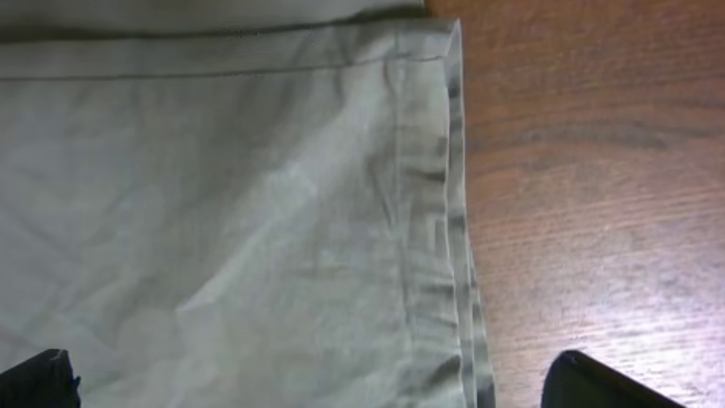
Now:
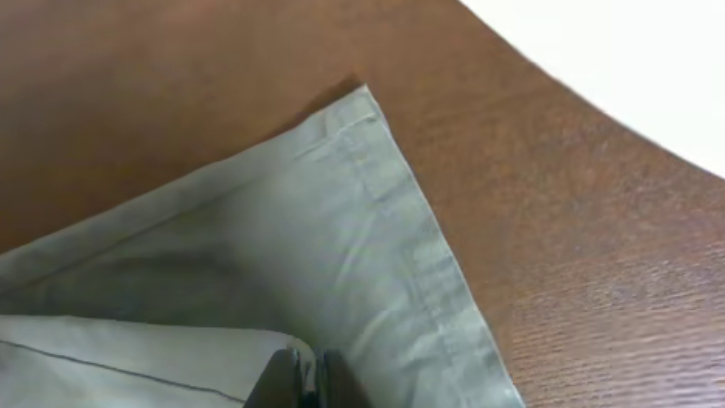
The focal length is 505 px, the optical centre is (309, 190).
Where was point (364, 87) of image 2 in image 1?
out of view
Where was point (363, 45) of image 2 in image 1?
out of view
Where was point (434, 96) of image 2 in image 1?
out of view
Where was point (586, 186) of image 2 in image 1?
out of view
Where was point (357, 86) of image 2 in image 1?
out of view
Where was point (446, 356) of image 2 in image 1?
out of view
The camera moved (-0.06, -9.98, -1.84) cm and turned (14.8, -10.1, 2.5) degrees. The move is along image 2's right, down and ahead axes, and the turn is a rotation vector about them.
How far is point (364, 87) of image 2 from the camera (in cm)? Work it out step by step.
In image 1: out of view, so can't triangulate
Depth by eye ≈ 23.2 cm
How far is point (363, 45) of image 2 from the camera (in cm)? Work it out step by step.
In image 1: out of view, so can't triangulate
Depth by eye ≈ 23.4 cm
